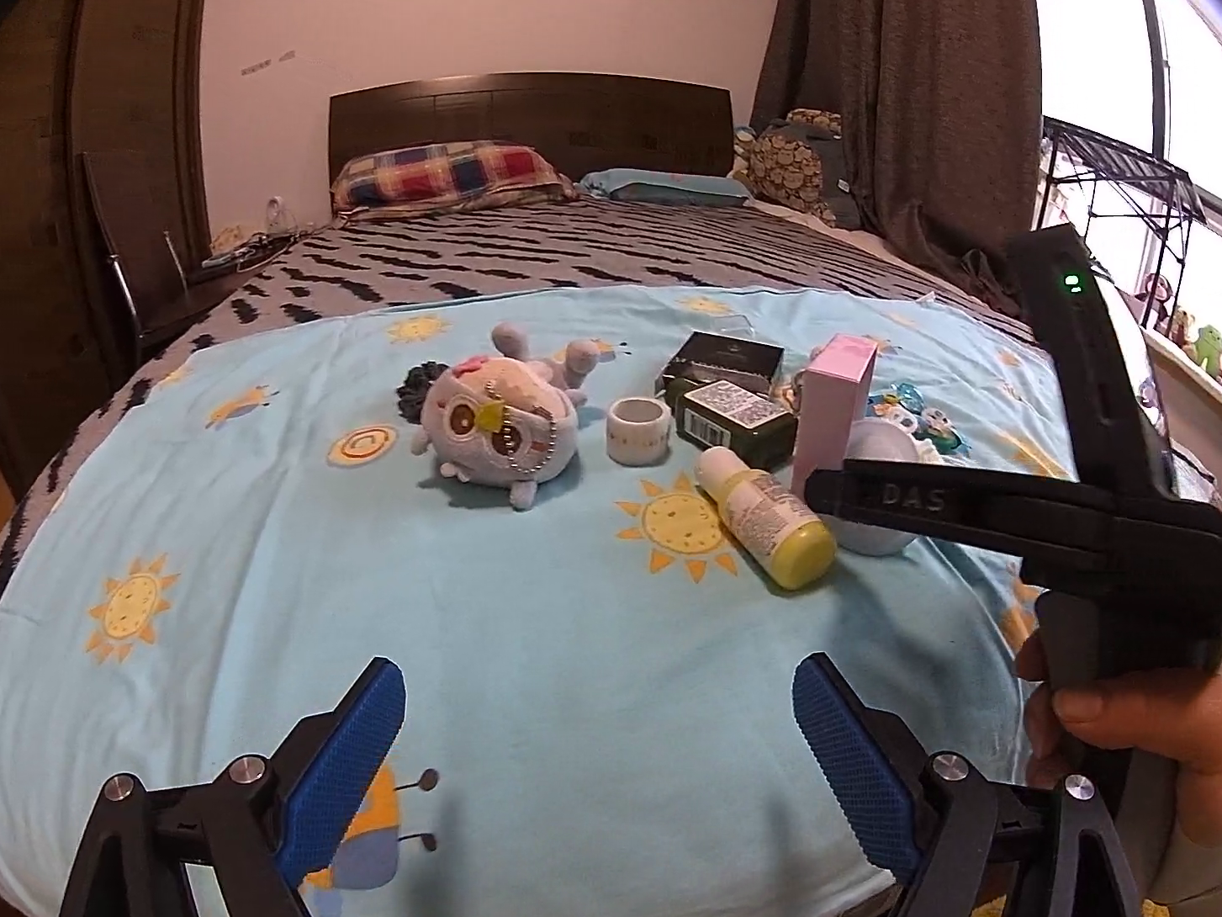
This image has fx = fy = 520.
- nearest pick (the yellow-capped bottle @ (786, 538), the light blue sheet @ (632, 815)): light blue sheet
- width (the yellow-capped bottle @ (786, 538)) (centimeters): 3.0
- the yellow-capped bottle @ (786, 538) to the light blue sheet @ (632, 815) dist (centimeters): 11.8
